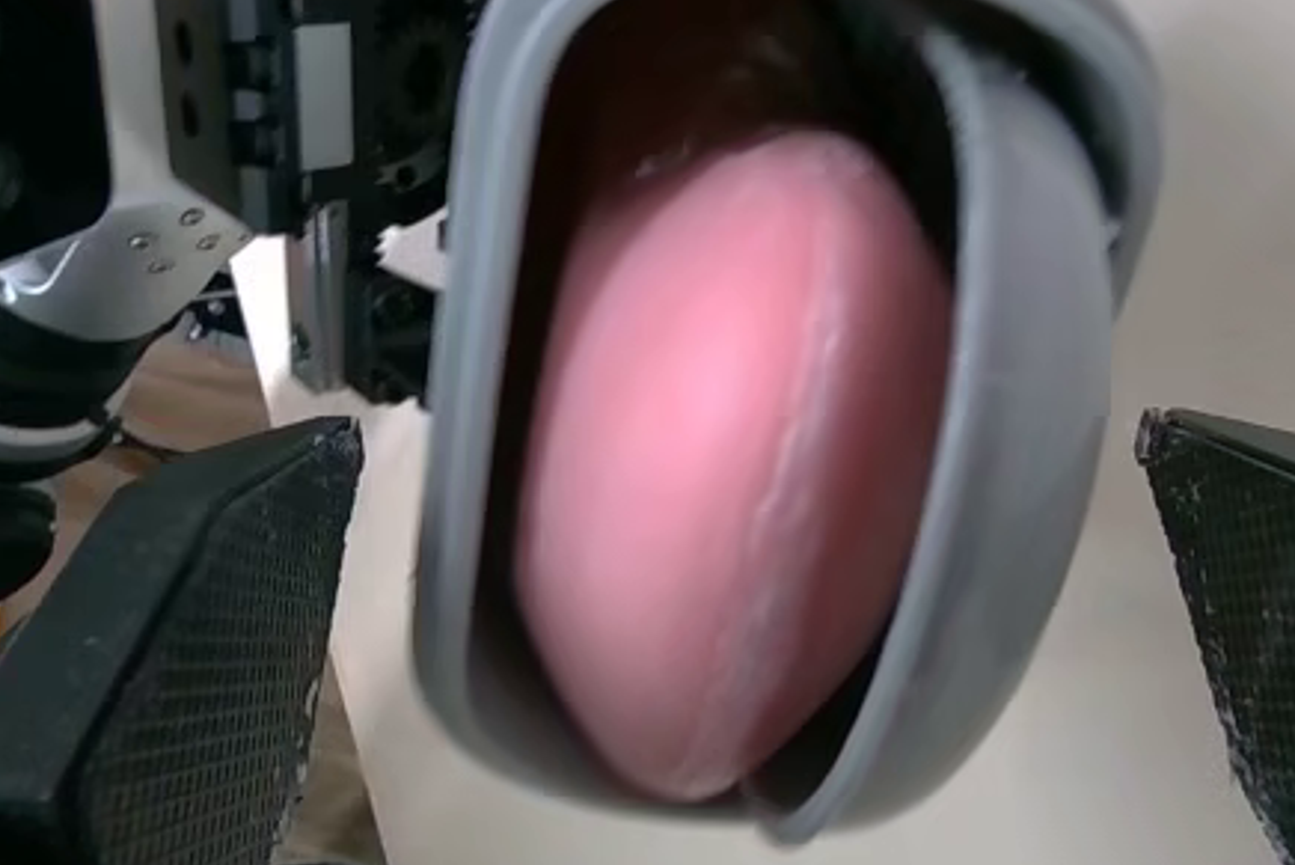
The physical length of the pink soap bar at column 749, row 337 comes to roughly four centimetres.
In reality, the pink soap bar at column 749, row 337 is three centimetres wide.
